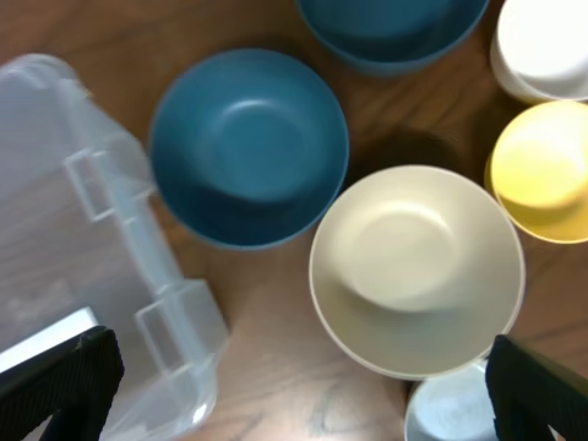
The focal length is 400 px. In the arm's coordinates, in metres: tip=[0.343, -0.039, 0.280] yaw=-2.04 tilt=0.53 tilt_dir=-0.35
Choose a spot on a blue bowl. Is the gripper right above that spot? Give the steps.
Blue bowl: pixel (248, 142)
Going straight down, the gripper lands at: (319, 288)
Error right in the image: about -0.072 m
Error up in the image: about 0.138 m
Image right, in the arm's axes = (cos(yaw), sin(yaw)) = (cos(-2.04), sin(-2.04)) = (-0.452, -0.892)
Image up, in the arm's axes = (-sin(yaw), cos(yaw)) = (0.892, -0.452)
Move = error right * image right + error up * image up = -0.072 * (-0.452, -0.892) + 0.138 * (0.892, -0.452) = (0.156, 0.002) m
Goal = tip + move = (0.343, -0.039) + (0.156, 0.002) = (0.499, -0.037) m
Length of the move = sqrt(0.156^2 + 0.002^2) = 0.156 m
Lined up (within 0.02 m)? 0.156 >= 0.02, so no
